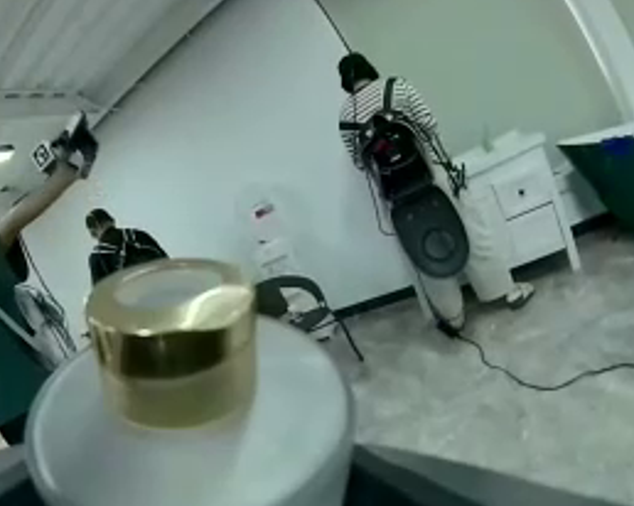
Find the distance between the frosted white bottle @ (190, 467) and the camera.
=> The frosted white bottle @ (190, 467) sits about 0.06 meters away.
how much further is point (121, 180) than point (406, 350) from the cam
=> It's 1.05 meters deeper.
How far would I have to move to get from the frosted white bottle @ (190, 467) to point (406, 350) in a straight line?
=> Somewhere around 2.25 meters.
I'd like the distance from the camera to point (82, 28).
=> Roughly 2.01 meters from the viewpoint.
between point (116, 494) and point (165, 214) which is further from camera
=> Point (165, 214), by depth.
depth from camera for point (480, 185)
=> 2.11 meters.
Quick one: depth of point (337, 254)?
=> About 2.93 meters from the camera.
